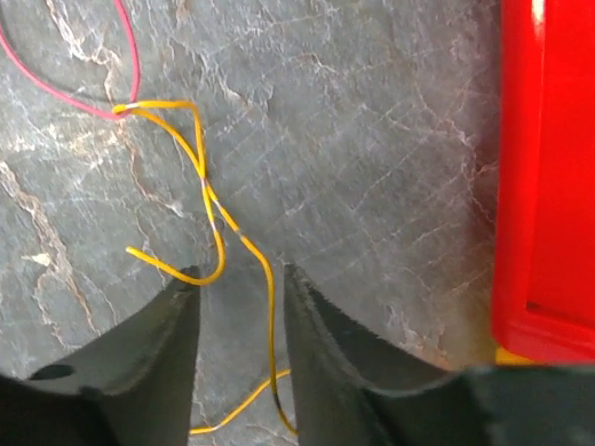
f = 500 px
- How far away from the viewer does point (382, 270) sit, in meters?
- About 0.168 m.
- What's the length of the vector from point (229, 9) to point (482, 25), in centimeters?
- It comes to 7.2 cm.
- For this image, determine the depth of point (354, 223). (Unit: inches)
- About 6.3 in from the camera.
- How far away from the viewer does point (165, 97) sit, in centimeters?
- About 13.7 cm.
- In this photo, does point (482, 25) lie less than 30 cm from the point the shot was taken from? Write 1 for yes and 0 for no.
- 1
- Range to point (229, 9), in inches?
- 5.2 in, roughly.
